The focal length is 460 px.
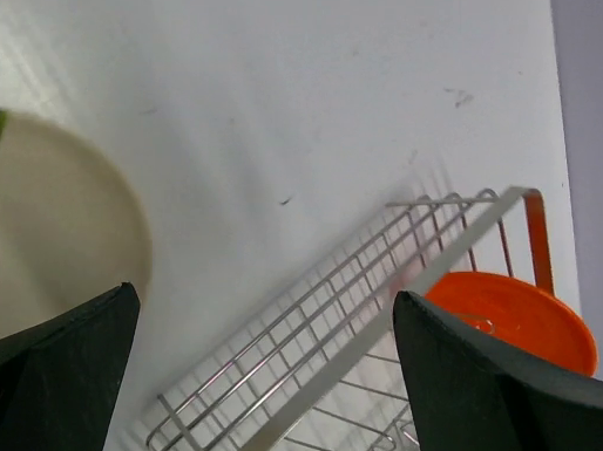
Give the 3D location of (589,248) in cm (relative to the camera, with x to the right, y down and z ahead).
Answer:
(39.4, 3.2, 63.8)

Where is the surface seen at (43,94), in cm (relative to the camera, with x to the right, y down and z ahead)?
(-12.9, -6.6, 22.6)

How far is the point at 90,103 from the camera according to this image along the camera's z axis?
0.240 m

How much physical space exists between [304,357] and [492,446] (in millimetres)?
292

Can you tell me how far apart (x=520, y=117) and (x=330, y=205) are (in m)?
0.274

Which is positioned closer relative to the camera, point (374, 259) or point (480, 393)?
point (480, 393)

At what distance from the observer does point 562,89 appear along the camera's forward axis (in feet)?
1.772

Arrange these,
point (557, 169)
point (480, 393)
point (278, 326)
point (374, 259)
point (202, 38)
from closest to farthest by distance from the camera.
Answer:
point (480, 393) → point (202, 38) → point (278, 326) → point (374, 259) → point (557, 169)

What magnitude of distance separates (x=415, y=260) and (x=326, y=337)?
11.8 centimetres

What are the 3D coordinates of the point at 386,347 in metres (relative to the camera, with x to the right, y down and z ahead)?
(0.078, 0.113, 0.423)

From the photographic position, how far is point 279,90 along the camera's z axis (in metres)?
0.310

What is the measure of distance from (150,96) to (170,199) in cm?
6.0

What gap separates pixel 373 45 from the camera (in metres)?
0.355

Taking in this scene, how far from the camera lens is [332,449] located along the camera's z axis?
401 mm

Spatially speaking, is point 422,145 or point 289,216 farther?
point 422,145

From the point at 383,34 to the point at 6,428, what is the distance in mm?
355

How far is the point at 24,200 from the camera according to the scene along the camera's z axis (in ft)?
0.738

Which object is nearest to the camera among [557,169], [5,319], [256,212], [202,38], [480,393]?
[480,393]

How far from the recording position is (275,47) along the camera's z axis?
0.994 ft

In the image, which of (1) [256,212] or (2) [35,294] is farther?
(1) [256,212]

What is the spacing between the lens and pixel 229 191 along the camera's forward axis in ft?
0.981

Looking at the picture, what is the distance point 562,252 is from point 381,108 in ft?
1.301

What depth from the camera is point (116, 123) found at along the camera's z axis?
0.249m
